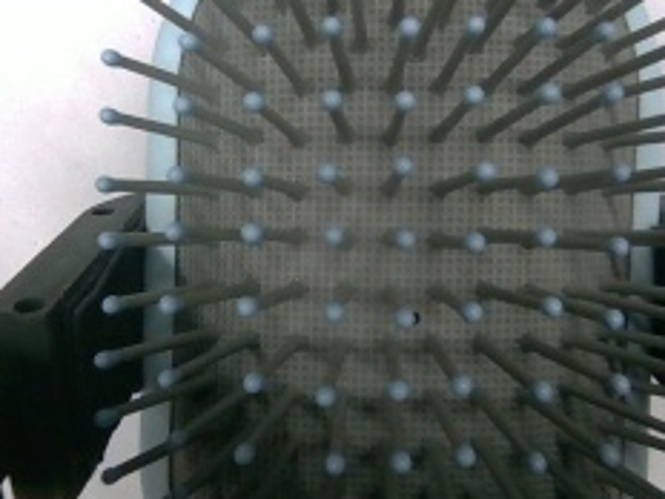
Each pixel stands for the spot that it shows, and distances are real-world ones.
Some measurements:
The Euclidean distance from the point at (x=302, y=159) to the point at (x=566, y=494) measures 54 mm.
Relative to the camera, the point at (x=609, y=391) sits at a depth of 79 mm.
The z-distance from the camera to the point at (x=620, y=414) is 75 mm.
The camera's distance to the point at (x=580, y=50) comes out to 74 mm.
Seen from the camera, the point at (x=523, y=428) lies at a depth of 79 mm.
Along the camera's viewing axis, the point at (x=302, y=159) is 80 mm out.
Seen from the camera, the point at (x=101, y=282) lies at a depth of 73 mm.
